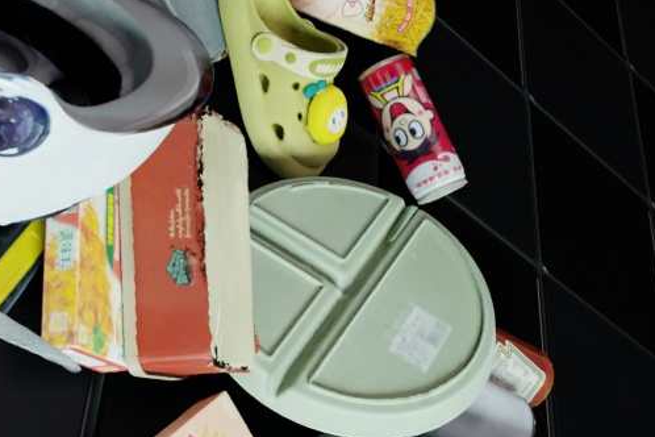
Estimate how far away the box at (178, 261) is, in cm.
78.8
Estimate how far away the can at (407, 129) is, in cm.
112.5
